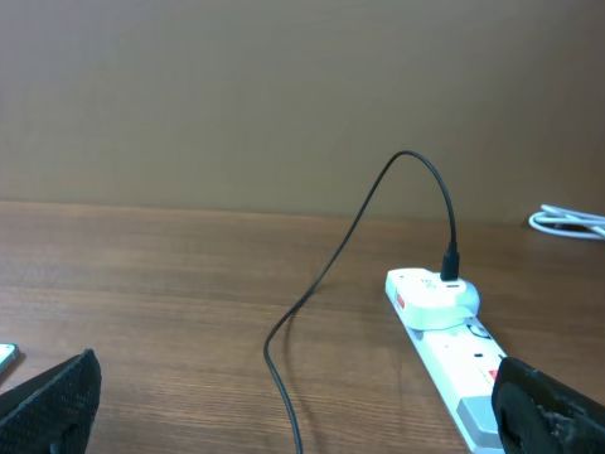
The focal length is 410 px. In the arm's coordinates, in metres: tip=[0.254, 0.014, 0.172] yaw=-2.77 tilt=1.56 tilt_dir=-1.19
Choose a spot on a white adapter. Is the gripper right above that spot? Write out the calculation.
White adapter: at (436, 304)
Where the gripper would land: below the picture
Gap right in the picture: about 0.121 m
Gap up in the picture: about 0.216 m
Picture right, in the arm's axes = (cos(yaw), sin(yaw)) = (cos(-2.77), sin(-2.77)) = (-0.932, -0.363)
Picture up, in the arm's axes = (-sin(yaw), cos(yaw)) = (0.363, -0.932)
Move = gap right * picture right + gap up * picture up = 0.121 * (-0.932, -0.363) + 0.216 * (0.363, -0.932) = (-0.034, -0.245) m
New position = tip + move = (0.254, 0.014) + (-0.034, -0.245) = (0.220, -0.231) m
Length of the move = sqrt((-0.034)^2 + (-0.245)^2) = 0.247 m
Lined up (within 0.02 m)? 0.247 >= 0.02, so no
